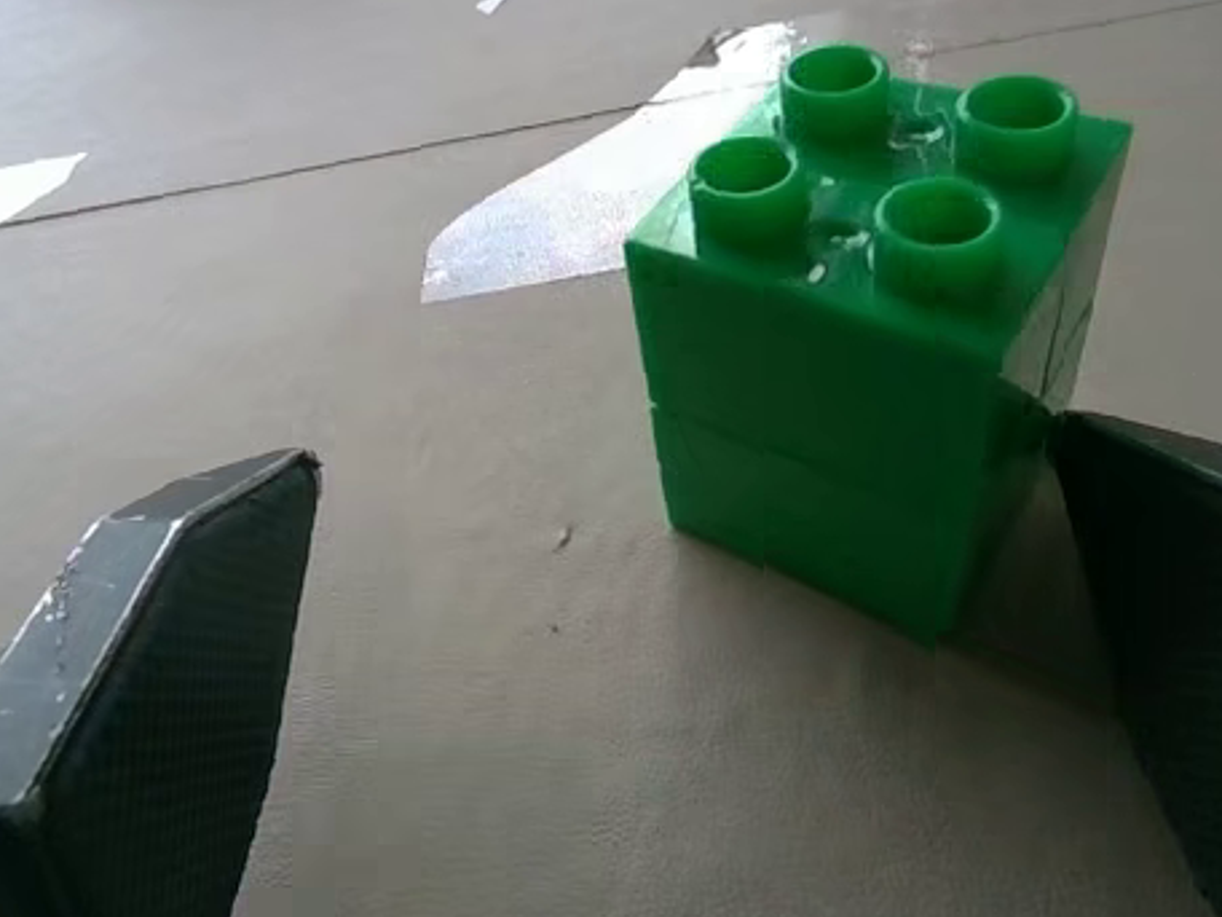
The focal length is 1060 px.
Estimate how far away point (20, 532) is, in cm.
13.5
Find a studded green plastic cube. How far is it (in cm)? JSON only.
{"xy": [880, 323], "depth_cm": 7.9}
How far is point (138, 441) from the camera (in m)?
0.144
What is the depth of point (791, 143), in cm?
9.3
